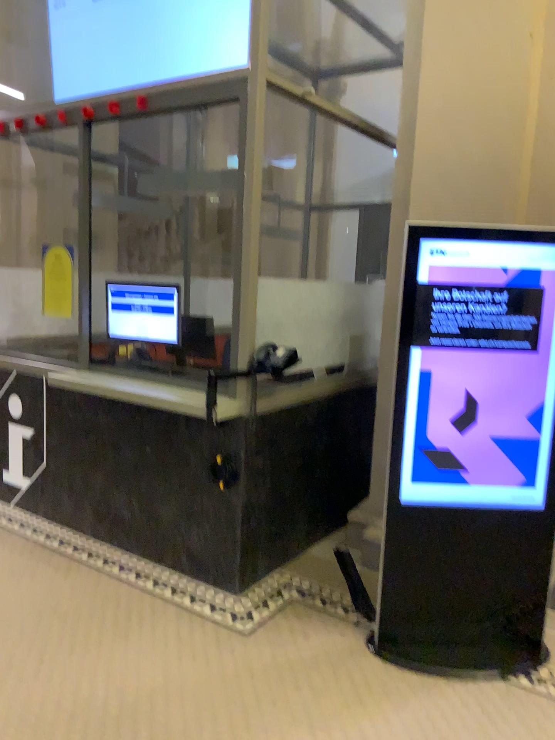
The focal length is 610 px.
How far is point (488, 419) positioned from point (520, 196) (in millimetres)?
1119

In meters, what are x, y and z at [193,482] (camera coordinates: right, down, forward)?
(-0.43, 0.62, 3.17)

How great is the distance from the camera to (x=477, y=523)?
2.62 meters

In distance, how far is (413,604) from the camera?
263 centimetres

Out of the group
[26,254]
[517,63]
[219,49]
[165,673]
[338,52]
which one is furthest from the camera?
[26,254]

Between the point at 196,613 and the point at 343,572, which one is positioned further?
the point at 343,572

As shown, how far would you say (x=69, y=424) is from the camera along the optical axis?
147 inches

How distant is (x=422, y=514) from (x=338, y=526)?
1320 mm

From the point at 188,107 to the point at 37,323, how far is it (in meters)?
2.25

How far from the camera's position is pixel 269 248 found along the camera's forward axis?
382cm

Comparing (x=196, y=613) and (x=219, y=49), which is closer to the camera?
(x=196, y=613)

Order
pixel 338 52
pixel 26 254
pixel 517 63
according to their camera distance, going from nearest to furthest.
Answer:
pixel 517 63 → pixel 338 52 → pixel 26 254

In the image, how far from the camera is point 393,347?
2.62 metres

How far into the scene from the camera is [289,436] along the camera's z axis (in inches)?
130

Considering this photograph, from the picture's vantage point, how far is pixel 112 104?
3.28 metres

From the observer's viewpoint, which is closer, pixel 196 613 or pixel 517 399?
pixel 517 399

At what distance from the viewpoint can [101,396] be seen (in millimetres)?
3332

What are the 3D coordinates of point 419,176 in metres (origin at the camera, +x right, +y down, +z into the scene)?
(0.74, -0.96, 3.17)

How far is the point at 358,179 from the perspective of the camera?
4.00 metres

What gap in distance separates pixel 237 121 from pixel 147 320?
1.27 metres

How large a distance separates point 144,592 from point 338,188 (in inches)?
105

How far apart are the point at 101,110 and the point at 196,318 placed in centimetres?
179

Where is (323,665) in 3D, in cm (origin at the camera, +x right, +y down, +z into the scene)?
(20, 126, 256)
